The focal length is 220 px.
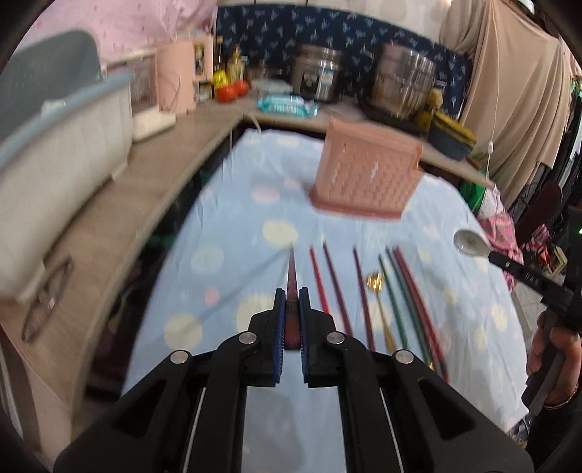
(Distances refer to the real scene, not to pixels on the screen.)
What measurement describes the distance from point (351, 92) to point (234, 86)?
0.707 meters

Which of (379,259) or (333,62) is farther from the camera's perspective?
(333,62)

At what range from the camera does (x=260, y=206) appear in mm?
359

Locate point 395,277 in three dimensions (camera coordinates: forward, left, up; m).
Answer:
(0.308, -0.156, -0.062)

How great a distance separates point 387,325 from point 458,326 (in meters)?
0.141

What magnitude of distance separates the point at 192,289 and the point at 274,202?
0.195 meters

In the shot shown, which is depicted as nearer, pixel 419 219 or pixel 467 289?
pixel 467 289

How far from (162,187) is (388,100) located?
0.876m

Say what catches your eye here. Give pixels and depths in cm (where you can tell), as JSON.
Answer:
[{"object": "spoon", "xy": [469, 242]}, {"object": "dark red chopstick", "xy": [292, 271]}, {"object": "white appliance", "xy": [55, 146]}, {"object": "pink perforated utensil basket", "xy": [364, 180], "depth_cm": 33.4}]

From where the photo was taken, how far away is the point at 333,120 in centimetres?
31.1

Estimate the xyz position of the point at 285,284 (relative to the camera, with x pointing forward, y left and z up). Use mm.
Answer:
(274, 8, -61)

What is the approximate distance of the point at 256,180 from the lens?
0.403m

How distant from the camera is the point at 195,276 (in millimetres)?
259

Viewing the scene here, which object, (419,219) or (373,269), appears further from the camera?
(419,219)

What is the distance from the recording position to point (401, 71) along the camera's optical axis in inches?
24.38

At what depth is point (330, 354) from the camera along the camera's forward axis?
0.235 feet

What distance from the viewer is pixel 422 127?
34.50 inches

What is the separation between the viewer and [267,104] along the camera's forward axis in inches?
25.39
